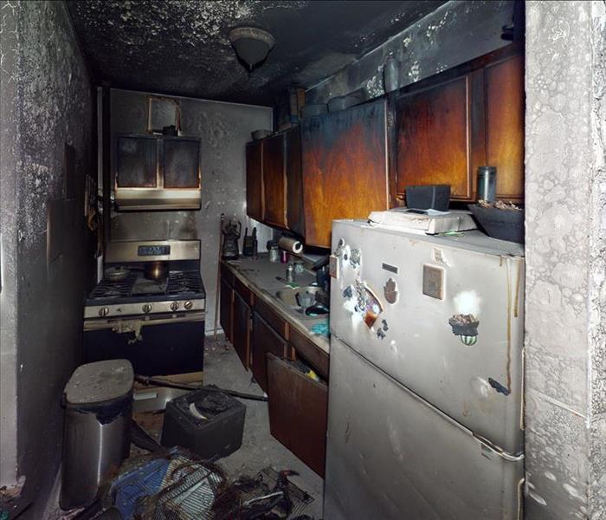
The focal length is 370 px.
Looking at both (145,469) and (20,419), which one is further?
(145,469)

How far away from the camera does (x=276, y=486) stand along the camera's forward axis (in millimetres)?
2061

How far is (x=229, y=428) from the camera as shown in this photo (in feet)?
7.65

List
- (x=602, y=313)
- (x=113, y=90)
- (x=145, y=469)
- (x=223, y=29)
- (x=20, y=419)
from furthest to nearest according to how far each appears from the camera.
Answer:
(x=113, y=90) > (x=223, y=29) > (x=145, y=469) > (x=20, y=419) > (x=602, y=313)

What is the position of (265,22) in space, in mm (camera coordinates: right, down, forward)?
(-224, -1412, 2211)

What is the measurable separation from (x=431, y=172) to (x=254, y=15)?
1.38 metres

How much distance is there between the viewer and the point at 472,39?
1.82 meters

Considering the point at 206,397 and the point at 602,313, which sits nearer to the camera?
the point at 602,313

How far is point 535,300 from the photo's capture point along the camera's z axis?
0.85 meters

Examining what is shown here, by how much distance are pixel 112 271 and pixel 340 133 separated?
2567 millimetres

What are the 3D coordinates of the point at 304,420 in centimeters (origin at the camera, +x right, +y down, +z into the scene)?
(1, 86, 199)

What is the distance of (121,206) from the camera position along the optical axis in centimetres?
358

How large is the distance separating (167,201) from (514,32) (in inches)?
124

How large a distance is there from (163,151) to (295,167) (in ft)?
5.22

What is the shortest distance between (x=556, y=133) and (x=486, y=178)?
1.61ft

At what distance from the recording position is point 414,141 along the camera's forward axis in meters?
1.80

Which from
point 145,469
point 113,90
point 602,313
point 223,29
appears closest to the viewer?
point 602,313

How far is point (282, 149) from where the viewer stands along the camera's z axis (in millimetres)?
3113

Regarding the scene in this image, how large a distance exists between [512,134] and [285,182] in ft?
6.58

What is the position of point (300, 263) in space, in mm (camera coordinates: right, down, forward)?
(-22, 30, 3699)

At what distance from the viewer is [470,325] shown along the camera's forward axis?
3.11 ft

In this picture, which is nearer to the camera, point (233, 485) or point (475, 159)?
point (475, 159)

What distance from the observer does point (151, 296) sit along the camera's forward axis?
9.64 ft
